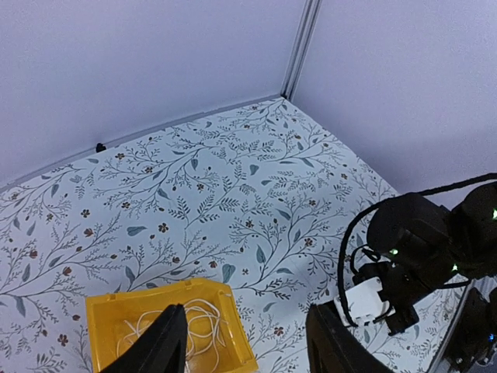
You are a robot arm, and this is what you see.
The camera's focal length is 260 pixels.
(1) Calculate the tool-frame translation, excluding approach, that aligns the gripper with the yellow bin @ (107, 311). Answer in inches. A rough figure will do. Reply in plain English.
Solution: Move 6 inches to the left and 6 inches down.
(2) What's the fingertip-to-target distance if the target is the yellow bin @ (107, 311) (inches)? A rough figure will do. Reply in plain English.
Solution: Roughly 9 inches.
